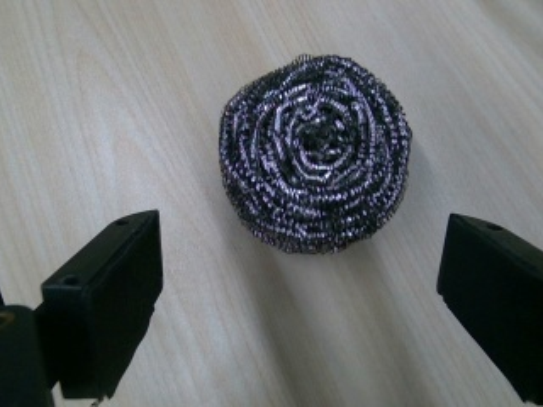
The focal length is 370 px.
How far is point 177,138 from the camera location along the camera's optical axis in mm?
148

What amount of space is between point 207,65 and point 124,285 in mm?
106

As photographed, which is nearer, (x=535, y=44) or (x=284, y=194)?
(x=284, y=194)

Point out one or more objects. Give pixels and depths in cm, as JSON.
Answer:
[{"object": "scourer", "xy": [316, 153], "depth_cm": 10.2}]

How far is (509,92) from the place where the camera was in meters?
0.138

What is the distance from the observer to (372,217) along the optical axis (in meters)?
0.104

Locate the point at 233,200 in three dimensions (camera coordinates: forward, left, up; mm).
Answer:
(112, 12, 1)

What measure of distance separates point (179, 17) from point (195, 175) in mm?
69

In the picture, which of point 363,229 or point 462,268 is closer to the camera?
point 462,268

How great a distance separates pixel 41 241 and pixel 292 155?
0.112 m

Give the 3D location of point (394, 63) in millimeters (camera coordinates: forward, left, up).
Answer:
(144, -48, 54)

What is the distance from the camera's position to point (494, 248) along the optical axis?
69 mm

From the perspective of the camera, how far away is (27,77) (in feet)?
0.513

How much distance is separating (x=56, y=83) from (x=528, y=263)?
17.5 cm

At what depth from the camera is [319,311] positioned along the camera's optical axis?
0.134 metres

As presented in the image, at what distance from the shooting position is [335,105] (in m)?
0.102

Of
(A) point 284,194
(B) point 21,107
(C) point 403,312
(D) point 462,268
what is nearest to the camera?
(D) point 462,268

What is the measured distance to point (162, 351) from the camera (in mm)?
137
